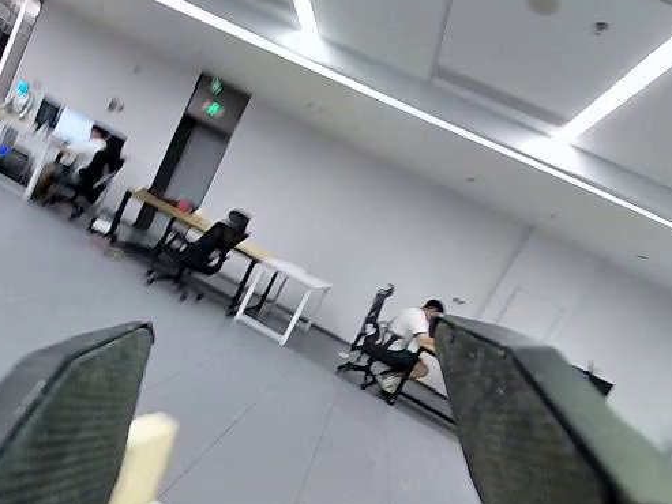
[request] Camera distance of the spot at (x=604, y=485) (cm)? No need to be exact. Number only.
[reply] 5
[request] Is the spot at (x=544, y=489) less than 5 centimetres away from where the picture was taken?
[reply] No
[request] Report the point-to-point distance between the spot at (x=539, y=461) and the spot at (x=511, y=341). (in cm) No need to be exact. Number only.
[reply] 2
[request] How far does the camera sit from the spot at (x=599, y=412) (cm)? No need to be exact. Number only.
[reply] 6
